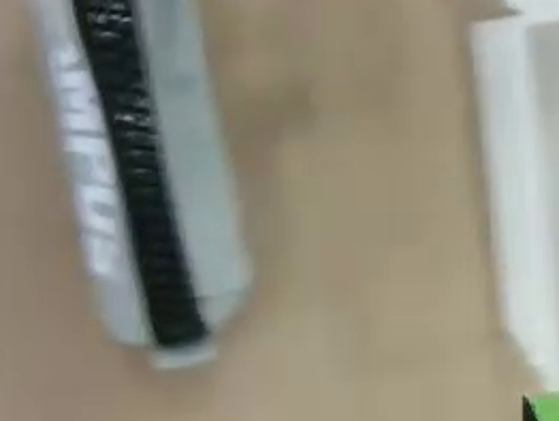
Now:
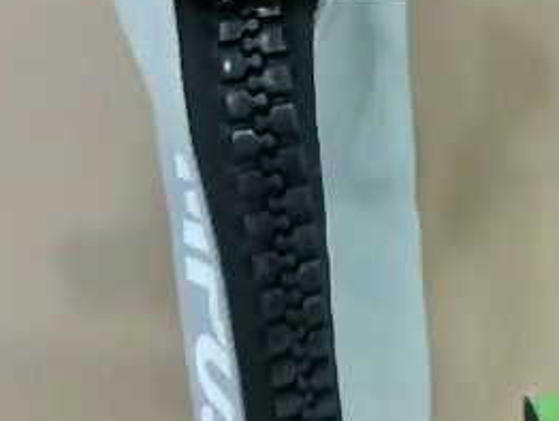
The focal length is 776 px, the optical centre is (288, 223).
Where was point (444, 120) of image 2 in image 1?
[223, 44]
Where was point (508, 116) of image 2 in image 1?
[263, 38]
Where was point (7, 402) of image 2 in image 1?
out of view
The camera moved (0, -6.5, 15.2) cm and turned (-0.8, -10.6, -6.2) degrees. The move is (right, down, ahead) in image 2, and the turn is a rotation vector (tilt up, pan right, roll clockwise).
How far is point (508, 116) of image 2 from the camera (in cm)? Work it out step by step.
In image 1: (263, 38)
Lens distortion: too large to triangulate
Estimated depth ≈ 24.0 cm
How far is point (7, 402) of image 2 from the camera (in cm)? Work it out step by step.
In image 1: out of view, so can't triangulate
Estimated depth ≈ 27.3 cm
